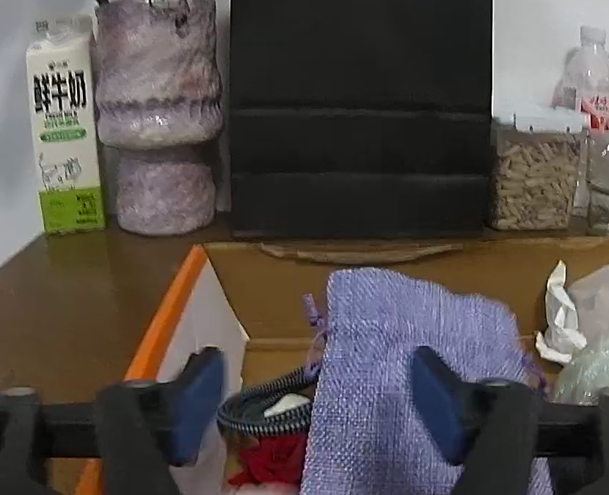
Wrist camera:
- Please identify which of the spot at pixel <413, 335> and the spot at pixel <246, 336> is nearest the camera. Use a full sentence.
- Between the spot at pixel <413, 335> and the spot at pixel <246, 336>, the one more in the foreground is the spot at pixel <413, 335>.
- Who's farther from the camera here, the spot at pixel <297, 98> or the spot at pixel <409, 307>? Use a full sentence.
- For the spot at pixel <297, 98> versus the spot at pixel <409, 307>, the deeper object is the spot at pixel <297, 98>.
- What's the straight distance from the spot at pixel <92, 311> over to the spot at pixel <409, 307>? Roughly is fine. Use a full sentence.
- A string stretched from the spot at pixel <92, 311> to the spot at pixel <409, 307> would measure 0.28 meters.
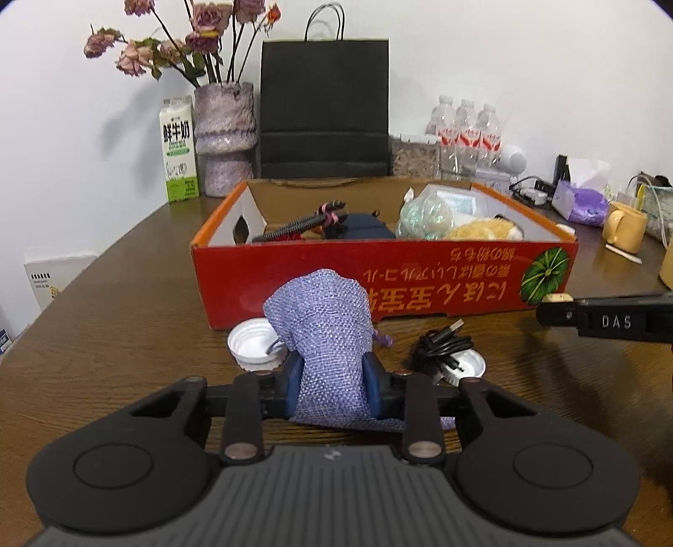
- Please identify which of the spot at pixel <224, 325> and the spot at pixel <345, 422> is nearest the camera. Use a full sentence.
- Between the spot at pixel <224, 325> and the spot at pixel <345, 422>, the one more in the foreground is the spot at pixel <345, 422>.
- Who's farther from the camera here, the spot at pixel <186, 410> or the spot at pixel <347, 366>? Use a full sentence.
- For the spot at pixel <186, 410> versus the spot at pixel <347, 366>, the deeper object is the spot at pixel <347, 366>.
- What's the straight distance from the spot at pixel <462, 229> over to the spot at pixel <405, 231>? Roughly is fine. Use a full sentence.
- A string stretched from the spot at pixel <462, 229> to the spot at pixel <405, 231> would measure 0.06 meters.
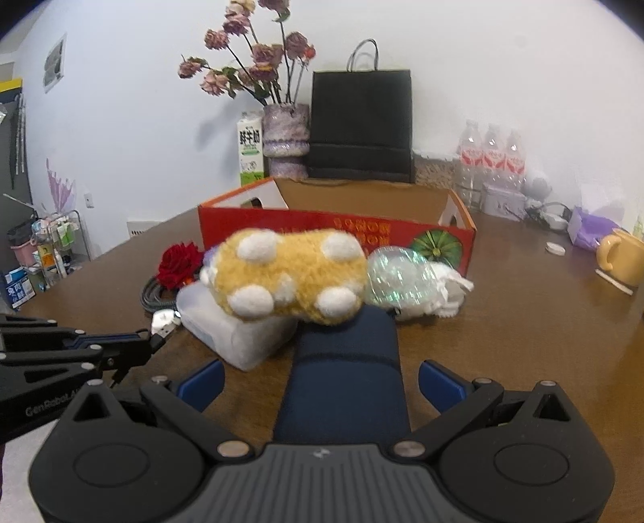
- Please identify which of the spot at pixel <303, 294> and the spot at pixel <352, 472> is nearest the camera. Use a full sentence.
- Between the spot at pixel <303, 294> and the spot at pixel <352, 472>, the one more in the foreground is the spot at pixel <352, 472>.
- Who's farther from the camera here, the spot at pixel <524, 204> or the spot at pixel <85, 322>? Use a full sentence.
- For the spot at pixel <524, 204> versus the spot at pixel <85, 322>, the deeper object is the spot at pixel <524, 204>.
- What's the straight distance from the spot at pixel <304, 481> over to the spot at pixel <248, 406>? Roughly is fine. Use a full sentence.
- A string stretched from the spot at pixel <304, 481> to the spot at pixel <248, 406> would measure 0.15 meters.
